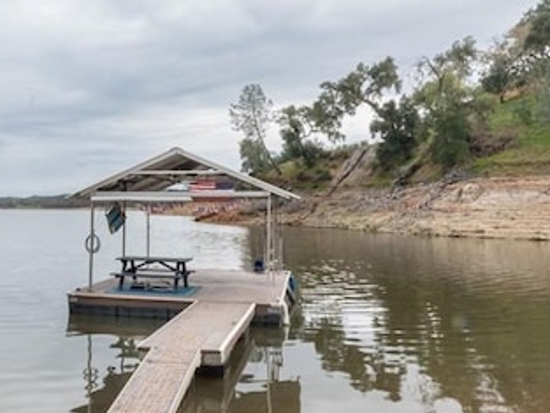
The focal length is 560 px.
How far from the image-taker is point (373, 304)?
16.4 m

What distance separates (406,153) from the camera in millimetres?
56127

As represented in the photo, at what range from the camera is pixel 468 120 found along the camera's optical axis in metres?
50.3

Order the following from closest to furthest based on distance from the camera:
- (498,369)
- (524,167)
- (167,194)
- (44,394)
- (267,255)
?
(44,394), (498,369), (167,194), (267,255), (524,167)

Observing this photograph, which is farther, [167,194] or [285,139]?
[285,139]

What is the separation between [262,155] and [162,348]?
2374 inches

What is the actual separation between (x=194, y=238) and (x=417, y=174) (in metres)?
21.6

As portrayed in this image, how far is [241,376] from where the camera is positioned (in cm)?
992

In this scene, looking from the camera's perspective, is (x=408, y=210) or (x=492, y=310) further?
(x=408, y=210)

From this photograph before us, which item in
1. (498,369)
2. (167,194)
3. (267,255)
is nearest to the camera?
(498,369)

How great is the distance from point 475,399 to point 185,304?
6.78m

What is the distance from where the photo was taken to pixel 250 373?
1014cm

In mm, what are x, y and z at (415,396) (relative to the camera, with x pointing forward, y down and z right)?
(9052, 2861, 2048)

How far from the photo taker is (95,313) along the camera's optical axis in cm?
1359

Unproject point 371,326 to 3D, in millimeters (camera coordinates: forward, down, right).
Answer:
(13829, 2793, 2166)

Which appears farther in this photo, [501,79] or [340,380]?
[501,79]

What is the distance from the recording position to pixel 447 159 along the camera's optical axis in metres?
49.1

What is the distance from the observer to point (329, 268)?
79.8ft

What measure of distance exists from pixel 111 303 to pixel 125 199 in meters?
2.73

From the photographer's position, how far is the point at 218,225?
5808 centimetres

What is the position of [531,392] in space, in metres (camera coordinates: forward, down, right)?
(9.42, 2.82, 3.80)

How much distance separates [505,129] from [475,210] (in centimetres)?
1685

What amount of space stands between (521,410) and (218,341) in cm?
457
